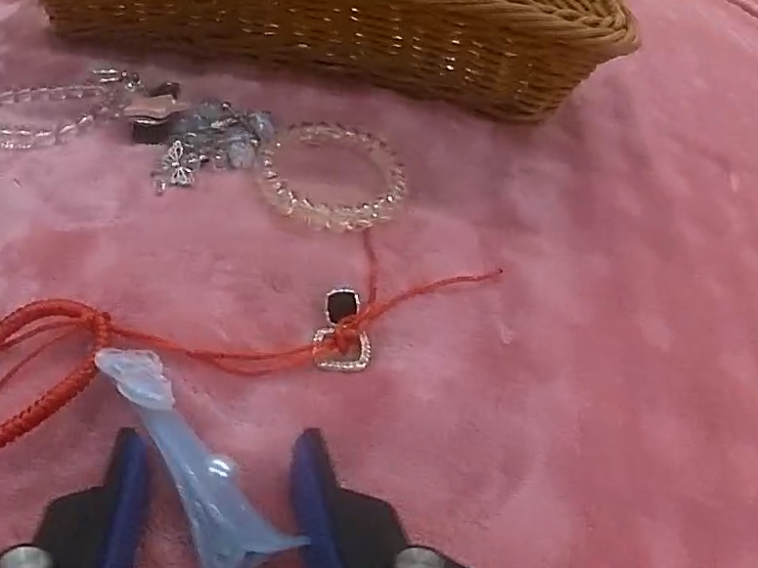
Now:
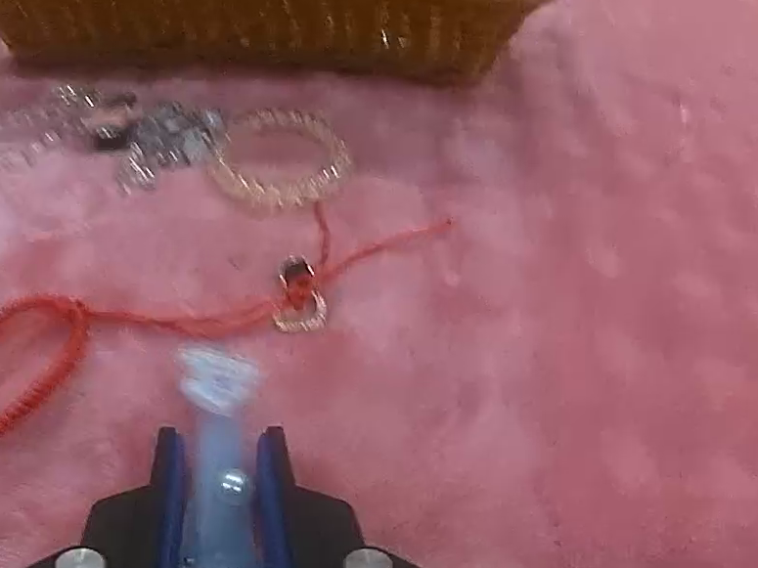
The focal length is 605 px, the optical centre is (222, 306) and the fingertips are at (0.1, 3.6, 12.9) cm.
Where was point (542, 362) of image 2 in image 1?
[587, 432]
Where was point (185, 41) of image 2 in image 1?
[239, 37]
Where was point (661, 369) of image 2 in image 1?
[697, 448]
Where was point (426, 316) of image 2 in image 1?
[474, 370]
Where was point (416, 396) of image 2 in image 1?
[458, 456]
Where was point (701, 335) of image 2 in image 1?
[738, 418]
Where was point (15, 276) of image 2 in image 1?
[33, 267]
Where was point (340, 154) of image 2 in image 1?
[395, 180]
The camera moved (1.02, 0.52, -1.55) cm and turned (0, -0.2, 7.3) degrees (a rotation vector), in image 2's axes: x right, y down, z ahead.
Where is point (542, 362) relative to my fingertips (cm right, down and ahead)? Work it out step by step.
Match in image 1: (587, 432)
Lens distortion: too large to triangulate
Depth by eye: about 14.5 cm
Right of the camera: about 8.5 cm
Down from the camera: about 1.5 cm
From the fingertips = (right, down, depth) - fingertips = (8.5, 1.5, 14.5) - (0.1, 3.6, 12.9) = (8.4, -2.1, 1.6) cm
Between the fingers? no
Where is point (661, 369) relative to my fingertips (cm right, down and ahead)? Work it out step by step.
Match in image 1: (697, 448)
Lens distortion: too large to triangulate
Depth by eye: about 13.8 cm
Right of the camera: about 12.5 cm
Down from the camera: about 1.8 cm
From the fingertips = (right, down, depth) - fingertips = (12.5, 1.8, 13.8) - (0.1, 3.6, 12.9) = (12.4, -1.8, 0.9) cm
Between the fingers? no
